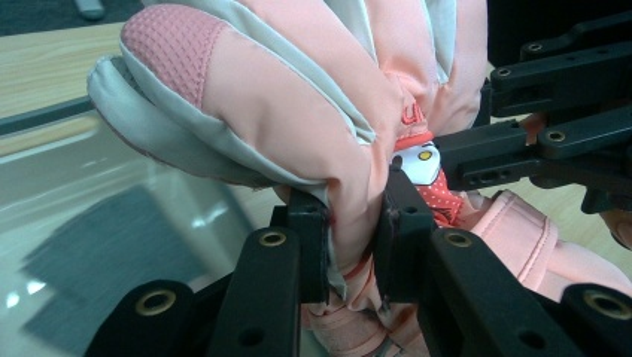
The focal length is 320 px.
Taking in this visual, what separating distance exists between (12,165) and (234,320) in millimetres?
274

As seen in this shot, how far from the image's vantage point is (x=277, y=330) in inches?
1.89

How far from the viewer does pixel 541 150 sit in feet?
0.34

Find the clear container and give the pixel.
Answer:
(112, 207)

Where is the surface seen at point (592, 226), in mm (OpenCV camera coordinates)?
(383, 66, 444)

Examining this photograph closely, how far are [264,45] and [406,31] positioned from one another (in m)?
0.04

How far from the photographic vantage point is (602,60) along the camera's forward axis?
12.2 centimetres

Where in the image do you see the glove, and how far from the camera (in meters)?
[298,112], 0.070 meters

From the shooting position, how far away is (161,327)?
0.05 metres

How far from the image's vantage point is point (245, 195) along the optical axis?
32.0cm

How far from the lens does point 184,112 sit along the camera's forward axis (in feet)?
0.21

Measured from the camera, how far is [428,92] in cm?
9.6

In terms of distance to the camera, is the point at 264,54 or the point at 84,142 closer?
the point at 264,54

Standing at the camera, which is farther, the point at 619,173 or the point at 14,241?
the point at 14,241

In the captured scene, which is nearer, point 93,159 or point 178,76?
point 178,76

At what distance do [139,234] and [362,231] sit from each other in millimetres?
247

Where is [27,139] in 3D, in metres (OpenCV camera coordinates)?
(-0.199, -0.028, 0.222)

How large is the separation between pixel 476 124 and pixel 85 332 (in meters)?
0.28

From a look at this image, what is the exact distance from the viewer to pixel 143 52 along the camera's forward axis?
6.3 centimetres
